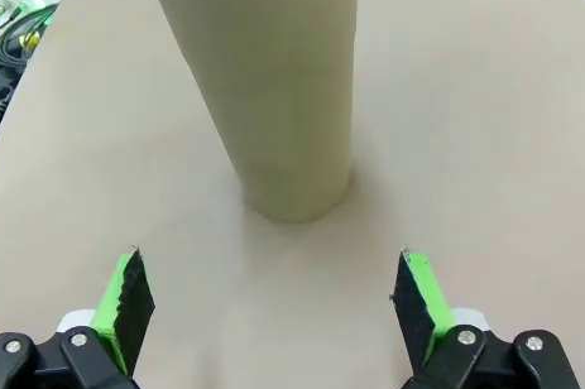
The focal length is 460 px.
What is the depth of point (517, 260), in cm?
21.8
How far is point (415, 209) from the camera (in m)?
0.255
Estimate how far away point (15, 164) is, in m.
0.339
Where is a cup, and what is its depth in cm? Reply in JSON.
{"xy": [268, 56], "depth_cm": 16.7}
